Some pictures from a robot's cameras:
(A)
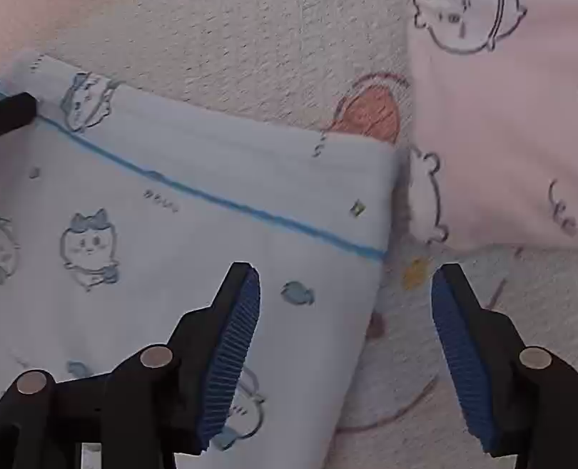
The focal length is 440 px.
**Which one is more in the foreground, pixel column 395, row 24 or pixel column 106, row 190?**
Pixel column 395, row 24 is closer.

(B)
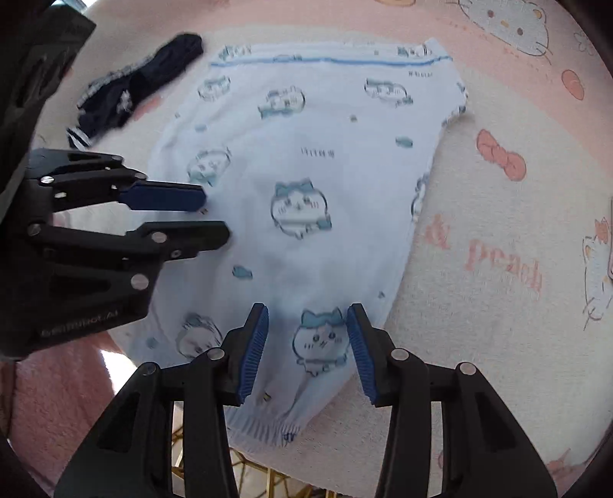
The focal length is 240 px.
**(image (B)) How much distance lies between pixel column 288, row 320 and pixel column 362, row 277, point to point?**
About 57 mm, straight-line.

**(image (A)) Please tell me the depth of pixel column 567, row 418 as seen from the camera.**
Looks like 55 mm.

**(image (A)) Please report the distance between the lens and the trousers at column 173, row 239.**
Close to 183 mm.

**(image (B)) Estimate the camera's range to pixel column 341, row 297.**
I'd estimate 152 mm.

